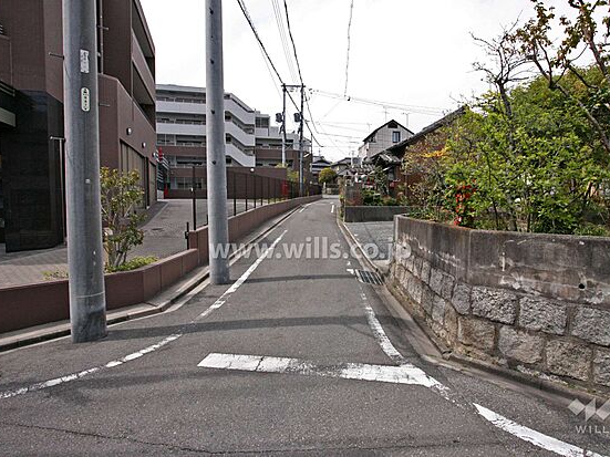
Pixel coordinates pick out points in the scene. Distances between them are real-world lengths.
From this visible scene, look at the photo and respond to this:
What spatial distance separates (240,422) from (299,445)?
0.53 meters

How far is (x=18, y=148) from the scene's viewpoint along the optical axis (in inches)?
389

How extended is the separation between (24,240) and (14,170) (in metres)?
1.82

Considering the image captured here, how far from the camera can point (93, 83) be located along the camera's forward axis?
473 cm

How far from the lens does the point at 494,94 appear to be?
5.38m

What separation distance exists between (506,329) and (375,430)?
5.81ft

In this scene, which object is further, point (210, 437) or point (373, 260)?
point (373, 260)

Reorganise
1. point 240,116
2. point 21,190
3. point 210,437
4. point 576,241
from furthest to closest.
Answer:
point 240,116 → point 21,190 → point 576,241 → point 210,437

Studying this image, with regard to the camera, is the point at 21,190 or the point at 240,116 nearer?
the point at 21,190

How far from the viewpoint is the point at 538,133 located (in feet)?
15.8

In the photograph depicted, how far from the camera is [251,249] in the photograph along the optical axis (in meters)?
12.1

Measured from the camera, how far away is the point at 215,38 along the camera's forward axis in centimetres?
773

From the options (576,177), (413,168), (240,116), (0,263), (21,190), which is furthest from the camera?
(240,116)

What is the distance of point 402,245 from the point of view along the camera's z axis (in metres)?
7.10

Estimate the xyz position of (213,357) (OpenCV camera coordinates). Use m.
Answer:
(-1.00, 1.41, 4.11)

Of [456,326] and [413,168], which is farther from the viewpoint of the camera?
[413,168]

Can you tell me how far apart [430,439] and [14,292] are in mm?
5108

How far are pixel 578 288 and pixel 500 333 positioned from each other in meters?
0.83

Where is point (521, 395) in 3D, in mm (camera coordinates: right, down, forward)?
(1919, 1478, 3302)

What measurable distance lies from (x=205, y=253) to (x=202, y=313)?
4.20m

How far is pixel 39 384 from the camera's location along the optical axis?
3.56 meters

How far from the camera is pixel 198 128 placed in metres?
45.8

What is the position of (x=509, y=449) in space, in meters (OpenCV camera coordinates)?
(1.40, 1.52, 2.56)
